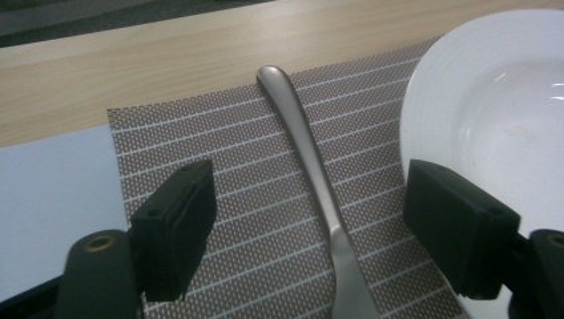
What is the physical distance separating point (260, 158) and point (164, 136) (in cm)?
5.3

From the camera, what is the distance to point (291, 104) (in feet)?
0.541

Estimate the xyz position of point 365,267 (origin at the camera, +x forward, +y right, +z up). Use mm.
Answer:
(133, 38, -50)

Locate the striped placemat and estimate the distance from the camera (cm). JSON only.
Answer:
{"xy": [233, 133], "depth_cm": 15.8}

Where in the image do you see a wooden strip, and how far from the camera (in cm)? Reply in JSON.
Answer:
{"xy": [165, 60], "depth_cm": 20.4}

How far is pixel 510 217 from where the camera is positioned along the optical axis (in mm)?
66

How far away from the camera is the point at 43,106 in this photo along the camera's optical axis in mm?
182

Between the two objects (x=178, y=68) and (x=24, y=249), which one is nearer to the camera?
(x=24, y=249)

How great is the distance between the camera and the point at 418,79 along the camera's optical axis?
0.139 metres

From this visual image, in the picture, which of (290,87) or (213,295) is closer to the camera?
(213,295)

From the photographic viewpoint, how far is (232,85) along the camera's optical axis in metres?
0.198

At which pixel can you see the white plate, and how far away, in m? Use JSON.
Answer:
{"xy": [491, 105], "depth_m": 0.159}

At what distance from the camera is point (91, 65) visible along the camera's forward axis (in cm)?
19.8

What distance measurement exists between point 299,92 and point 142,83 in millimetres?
108

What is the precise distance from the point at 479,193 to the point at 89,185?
6.25 inches

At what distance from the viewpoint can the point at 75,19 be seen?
106.2cm

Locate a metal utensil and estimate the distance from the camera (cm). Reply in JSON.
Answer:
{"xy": [313, 173], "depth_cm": 14.8}

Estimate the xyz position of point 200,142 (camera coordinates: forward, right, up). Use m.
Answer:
(0.154, -0.044, 0.009)

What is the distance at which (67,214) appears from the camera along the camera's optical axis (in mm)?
133

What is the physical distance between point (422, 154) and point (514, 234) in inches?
2.42

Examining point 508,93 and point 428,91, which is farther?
point 508,93
